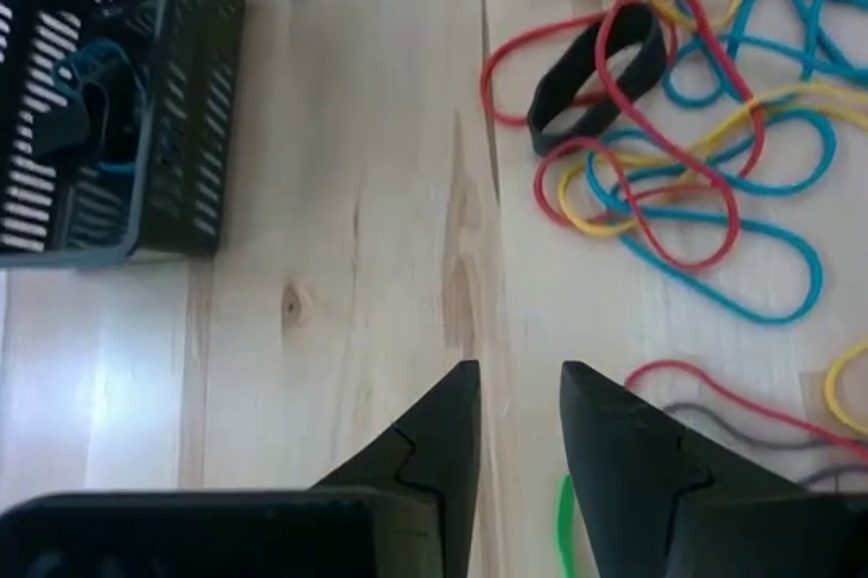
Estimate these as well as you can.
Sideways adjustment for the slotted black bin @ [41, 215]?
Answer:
left 19.8 cm
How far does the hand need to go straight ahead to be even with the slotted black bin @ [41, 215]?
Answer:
12.4 cm
